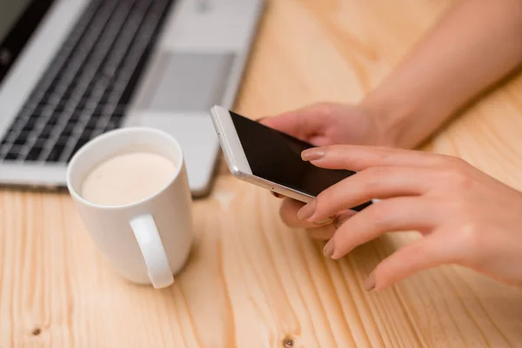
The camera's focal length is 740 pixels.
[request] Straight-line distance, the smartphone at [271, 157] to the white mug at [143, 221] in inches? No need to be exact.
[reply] 4 inches
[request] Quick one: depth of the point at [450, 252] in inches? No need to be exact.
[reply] 19 inches
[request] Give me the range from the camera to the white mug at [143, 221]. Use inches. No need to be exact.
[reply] 20 inches
